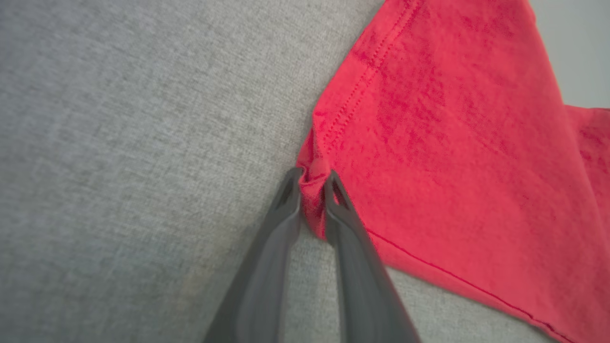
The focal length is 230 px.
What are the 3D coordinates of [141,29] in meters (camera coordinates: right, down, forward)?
(-0.061, -0.050, 0.084)

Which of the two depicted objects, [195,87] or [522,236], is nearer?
[195,87]

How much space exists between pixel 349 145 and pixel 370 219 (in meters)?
0.035

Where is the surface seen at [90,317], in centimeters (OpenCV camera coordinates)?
(-6.2, 4.5, 6.3)

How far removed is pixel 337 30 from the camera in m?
0.127

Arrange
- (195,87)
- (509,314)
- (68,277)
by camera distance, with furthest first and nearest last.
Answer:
(509,314)
(195,87)
(68,277)

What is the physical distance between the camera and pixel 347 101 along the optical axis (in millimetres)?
113

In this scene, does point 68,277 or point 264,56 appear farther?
point 264,56

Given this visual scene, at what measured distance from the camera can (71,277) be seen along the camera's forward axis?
0.206 ft

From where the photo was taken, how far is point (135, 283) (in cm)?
6.9

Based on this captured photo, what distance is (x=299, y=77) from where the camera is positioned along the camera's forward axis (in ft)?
0.355

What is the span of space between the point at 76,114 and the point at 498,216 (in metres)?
0.196

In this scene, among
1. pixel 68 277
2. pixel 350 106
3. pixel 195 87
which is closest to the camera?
pixel 68 277

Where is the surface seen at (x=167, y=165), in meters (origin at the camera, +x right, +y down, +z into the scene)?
(-0.047, 0.001, 0.078)

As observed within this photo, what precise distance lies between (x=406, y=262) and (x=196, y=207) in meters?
0.096

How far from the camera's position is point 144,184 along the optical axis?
0.074 m

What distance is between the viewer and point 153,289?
0.231 ft

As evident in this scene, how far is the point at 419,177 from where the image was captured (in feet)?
0.381

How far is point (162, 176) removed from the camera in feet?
0.252

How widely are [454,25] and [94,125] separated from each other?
172 millimetres

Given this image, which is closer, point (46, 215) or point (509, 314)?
point (46, 215)

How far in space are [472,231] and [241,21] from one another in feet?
0.515
